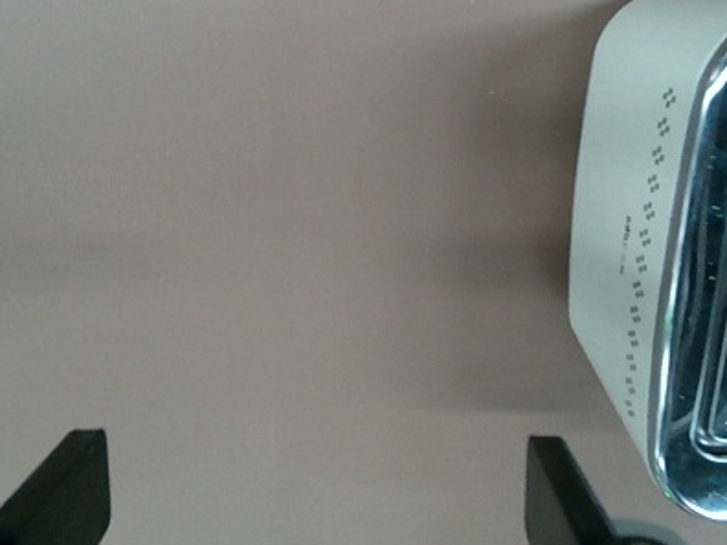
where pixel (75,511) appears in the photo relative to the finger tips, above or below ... below
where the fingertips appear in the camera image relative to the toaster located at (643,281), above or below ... below
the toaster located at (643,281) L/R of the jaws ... right
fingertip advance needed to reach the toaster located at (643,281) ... 0.169m
